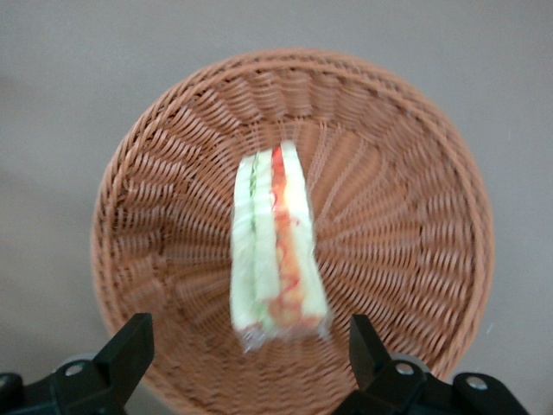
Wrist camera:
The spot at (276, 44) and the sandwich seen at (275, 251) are 191 millimetres apart.
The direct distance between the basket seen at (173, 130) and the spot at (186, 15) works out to 111 millimetres.
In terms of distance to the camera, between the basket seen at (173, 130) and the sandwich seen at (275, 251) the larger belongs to the basket.
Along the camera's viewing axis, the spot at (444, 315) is 257 millimetres out.
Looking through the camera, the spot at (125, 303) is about 257 millimetres away.
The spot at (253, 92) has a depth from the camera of 251 millimetres.
